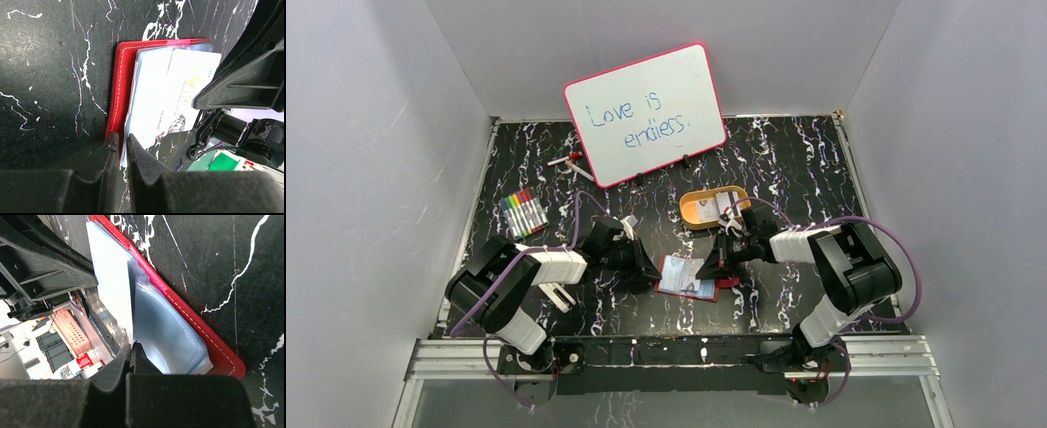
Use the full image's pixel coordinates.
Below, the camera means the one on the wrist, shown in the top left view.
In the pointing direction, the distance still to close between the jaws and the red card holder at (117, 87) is 1.2cm.
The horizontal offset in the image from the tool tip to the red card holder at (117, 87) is 0.2cm to the left.
